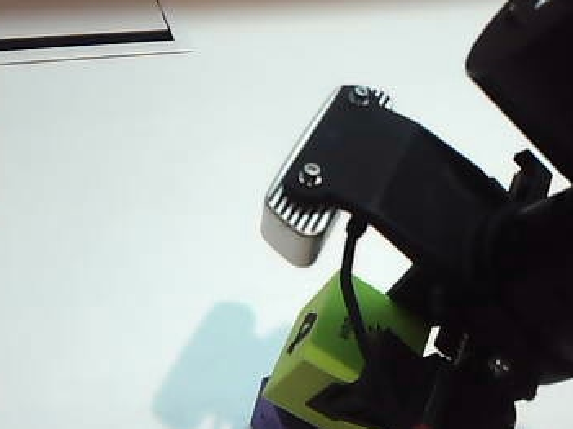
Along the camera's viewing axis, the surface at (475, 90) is 0.641 meters out.
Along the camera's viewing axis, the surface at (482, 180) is 0.273 meters out.
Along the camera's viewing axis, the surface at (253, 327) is 0.453 meters out.
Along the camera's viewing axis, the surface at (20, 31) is 0.595 meters out.
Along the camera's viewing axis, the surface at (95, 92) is 0.565 meters out.
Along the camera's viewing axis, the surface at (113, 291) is 0.456 meters out.
